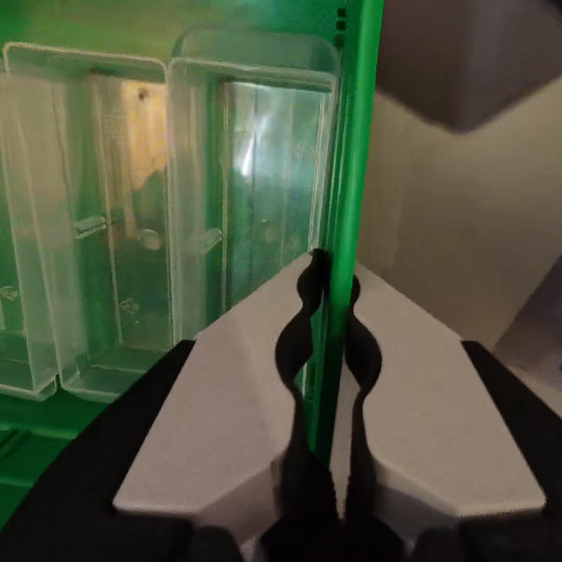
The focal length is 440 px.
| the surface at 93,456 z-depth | 2.9in |
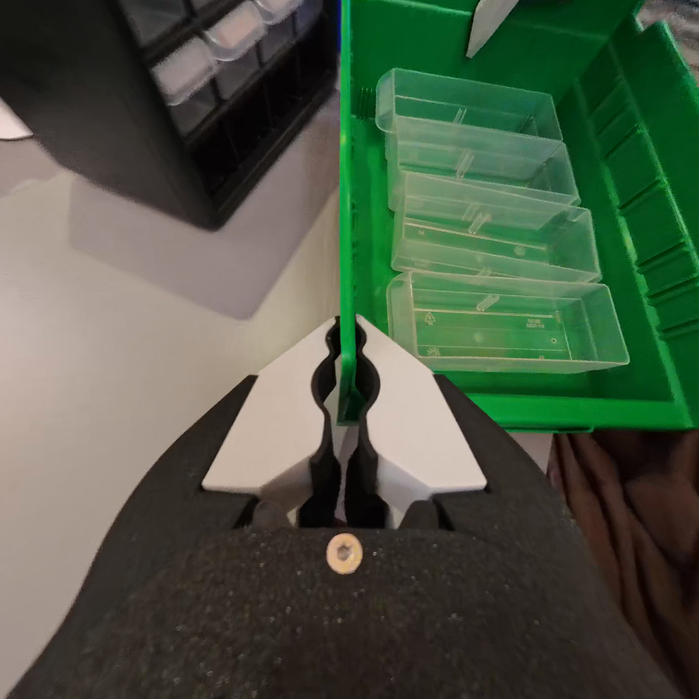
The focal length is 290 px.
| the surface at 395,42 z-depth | 9.1in |
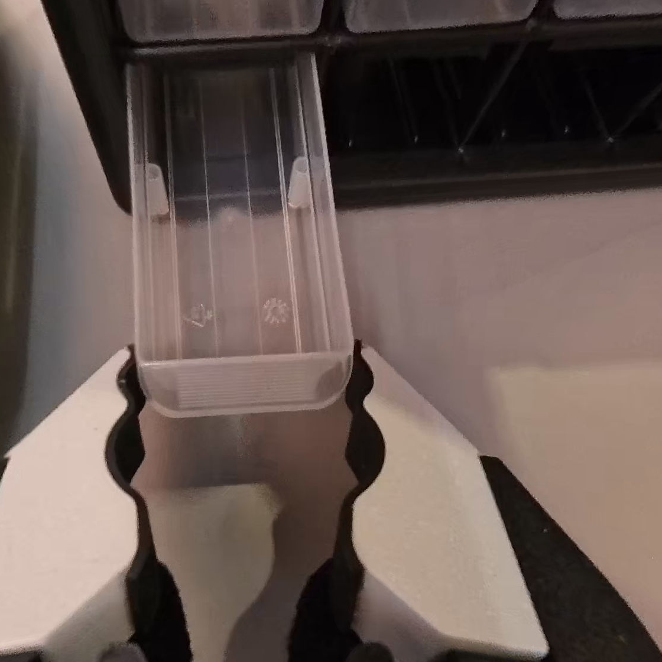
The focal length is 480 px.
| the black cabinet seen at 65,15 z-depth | 4.5in |
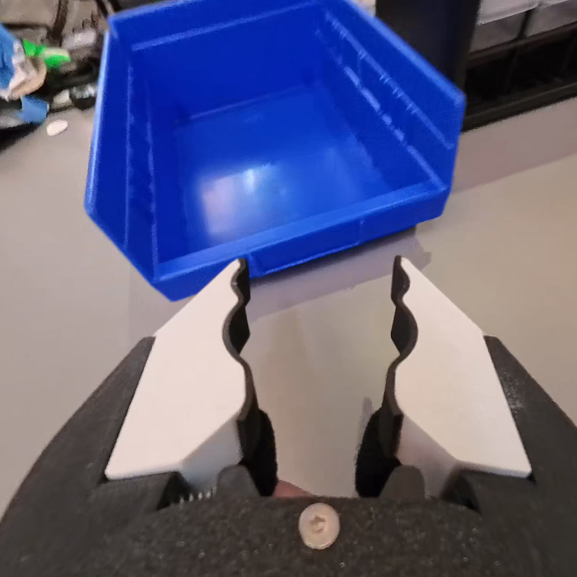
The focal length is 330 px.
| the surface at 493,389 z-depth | 2.8in |
